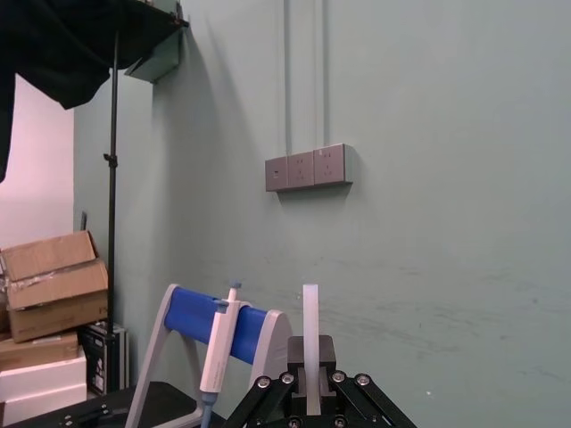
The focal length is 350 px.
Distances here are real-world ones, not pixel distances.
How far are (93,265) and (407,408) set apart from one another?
156.5cm

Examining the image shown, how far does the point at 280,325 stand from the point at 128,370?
1.537m

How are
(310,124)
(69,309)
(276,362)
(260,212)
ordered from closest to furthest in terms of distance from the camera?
(276,362), (310,124), (260,212), (69,309)

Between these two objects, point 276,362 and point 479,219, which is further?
point 479,219

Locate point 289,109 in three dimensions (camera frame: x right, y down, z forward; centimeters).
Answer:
(0.1, -30.1, 95.5)

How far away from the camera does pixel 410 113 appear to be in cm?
71.8

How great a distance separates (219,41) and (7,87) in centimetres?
67.2

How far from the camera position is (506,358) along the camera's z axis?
593mm

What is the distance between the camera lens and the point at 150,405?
0.741m

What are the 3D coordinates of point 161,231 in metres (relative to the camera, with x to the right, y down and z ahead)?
(-0.538, 0.049, 1.474)

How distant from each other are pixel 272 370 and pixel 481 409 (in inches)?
16.93

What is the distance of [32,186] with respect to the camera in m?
2.235

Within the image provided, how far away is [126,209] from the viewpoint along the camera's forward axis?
173.7cm

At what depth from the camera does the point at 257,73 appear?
3.451 feet

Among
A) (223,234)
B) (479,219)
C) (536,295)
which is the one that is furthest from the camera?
(223,234)

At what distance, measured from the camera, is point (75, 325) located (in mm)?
1673

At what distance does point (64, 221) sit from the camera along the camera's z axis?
2.360m

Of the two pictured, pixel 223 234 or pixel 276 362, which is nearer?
pixel 276 362

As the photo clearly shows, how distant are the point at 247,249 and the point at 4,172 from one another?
2.689 feet

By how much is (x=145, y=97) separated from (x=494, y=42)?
143.5 centimetres

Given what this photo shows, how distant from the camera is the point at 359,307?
794mm

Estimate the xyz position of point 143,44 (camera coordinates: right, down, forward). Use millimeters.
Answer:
(-506, -609, 1207)

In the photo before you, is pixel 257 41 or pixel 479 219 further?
pixel 257 41
